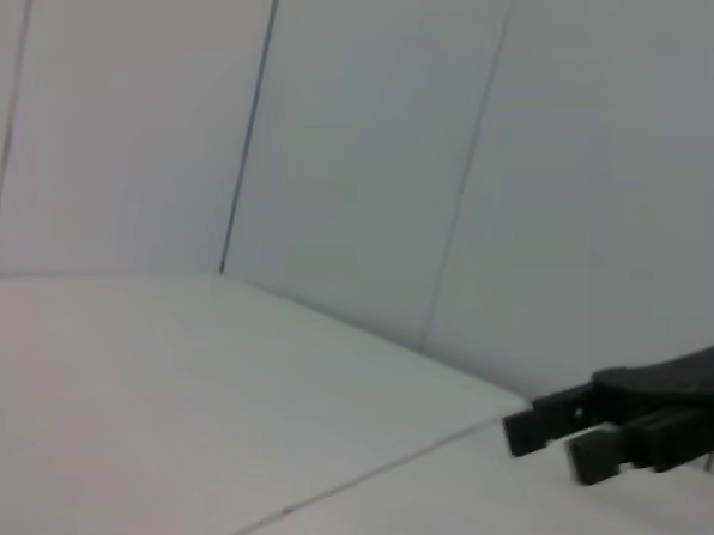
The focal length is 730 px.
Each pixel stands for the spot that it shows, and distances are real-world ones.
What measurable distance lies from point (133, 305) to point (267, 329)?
0.575ft

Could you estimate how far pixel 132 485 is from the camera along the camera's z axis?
52.7 cm

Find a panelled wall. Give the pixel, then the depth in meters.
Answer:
(370, 128), 1.081 meters

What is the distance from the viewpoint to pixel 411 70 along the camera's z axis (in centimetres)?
104.1

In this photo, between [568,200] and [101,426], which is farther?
[568,200]

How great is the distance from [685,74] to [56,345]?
2.470ft

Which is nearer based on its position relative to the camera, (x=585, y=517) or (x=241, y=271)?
(x=585, y=517)

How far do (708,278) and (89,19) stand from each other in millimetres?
807

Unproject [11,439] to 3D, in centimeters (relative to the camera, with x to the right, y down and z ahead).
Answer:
(-25.9, 13.0, 55.1)

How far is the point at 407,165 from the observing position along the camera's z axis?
3.443 feet

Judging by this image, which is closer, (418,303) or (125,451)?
(125,451)

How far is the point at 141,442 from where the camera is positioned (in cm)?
59.3

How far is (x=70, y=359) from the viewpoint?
2.384ft

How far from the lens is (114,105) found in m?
0.984

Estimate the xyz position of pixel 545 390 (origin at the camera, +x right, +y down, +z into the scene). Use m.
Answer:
(0.243, 0.160, 0.949)

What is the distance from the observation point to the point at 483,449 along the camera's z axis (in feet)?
2.451

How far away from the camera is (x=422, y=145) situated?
1.035 metres

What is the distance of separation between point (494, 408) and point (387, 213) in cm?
33.6
